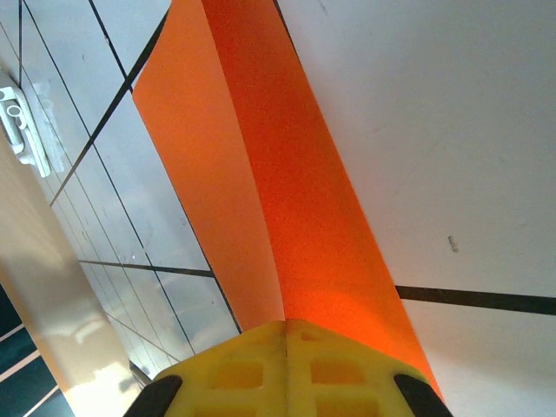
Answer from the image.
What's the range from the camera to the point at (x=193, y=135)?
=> Around 13.2 centimetres.
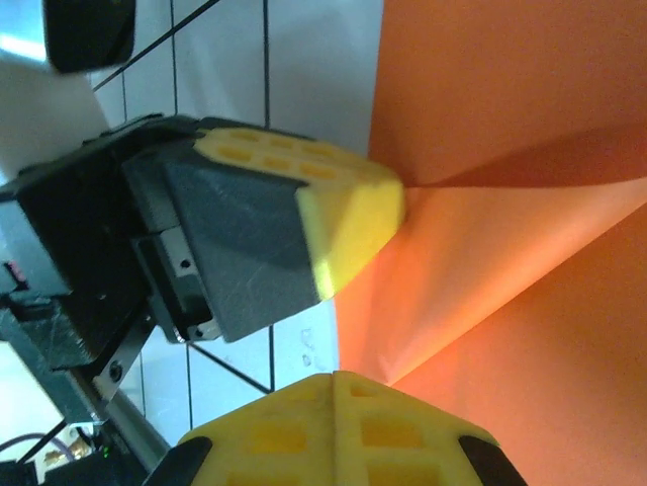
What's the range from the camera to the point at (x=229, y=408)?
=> Around 23.5 centimetres.
